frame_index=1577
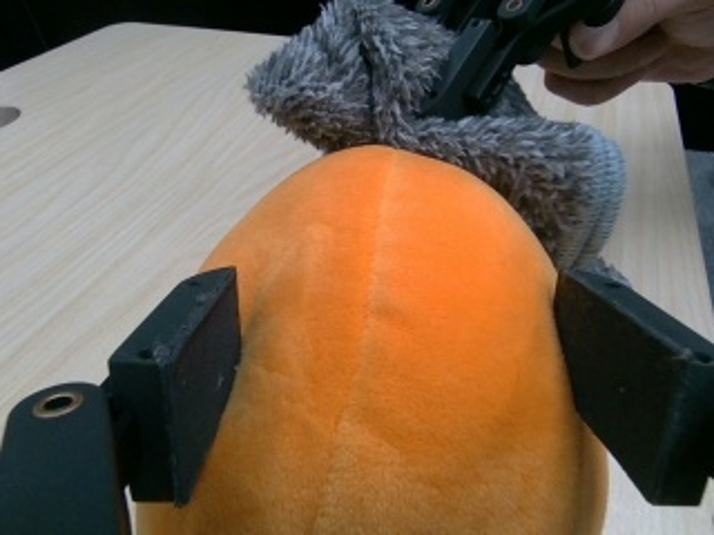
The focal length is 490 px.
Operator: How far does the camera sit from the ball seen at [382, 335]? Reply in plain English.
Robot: I'd say 81 millimetres.
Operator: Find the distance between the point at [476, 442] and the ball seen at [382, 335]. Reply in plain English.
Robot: They're about 23 millimetres apart.
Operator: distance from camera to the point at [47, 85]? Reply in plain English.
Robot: Roughly 440 millimetres from the viewpoint.
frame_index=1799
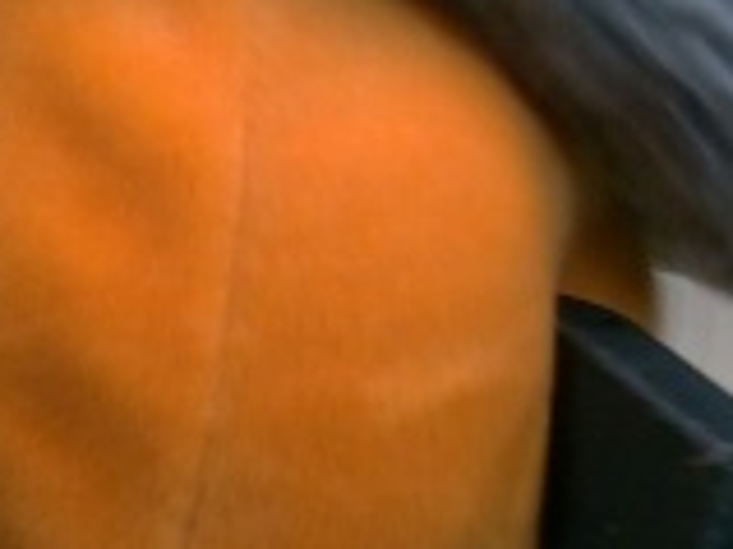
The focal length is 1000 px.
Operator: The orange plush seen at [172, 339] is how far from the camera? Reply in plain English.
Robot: About 71 millimetres from the camera.
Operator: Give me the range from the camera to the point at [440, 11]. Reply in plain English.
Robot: Maybe 83 millimetres.
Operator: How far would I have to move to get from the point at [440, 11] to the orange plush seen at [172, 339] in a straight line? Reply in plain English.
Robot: About 34 millimetres.
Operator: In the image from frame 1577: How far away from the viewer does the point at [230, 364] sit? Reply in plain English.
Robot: Around 87 millimetres.
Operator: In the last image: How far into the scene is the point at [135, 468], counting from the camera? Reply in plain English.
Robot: 72 millimetres.
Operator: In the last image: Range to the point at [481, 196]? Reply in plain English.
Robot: Its depth is about 80 millimetres.
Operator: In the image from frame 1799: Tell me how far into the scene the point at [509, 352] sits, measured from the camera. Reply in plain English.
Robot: That's 83 millimetres.
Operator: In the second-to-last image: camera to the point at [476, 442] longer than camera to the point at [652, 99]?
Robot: No.
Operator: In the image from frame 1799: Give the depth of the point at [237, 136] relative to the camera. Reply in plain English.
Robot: Estimated at 73 millimetres.
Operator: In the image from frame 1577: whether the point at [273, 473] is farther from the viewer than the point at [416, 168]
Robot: No.
